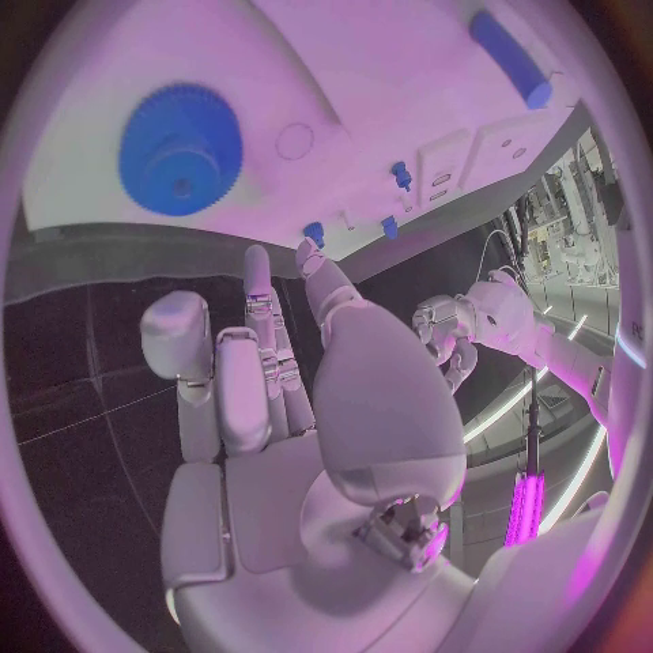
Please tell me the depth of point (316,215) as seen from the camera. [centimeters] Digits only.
17.5

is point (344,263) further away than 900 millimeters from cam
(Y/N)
N

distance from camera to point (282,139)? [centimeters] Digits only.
8.2

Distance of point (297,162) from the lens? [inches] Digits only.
4.1

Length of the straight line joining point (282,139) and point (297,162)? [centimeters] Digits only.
2.2

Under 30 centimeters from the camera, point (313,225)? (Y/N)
Y

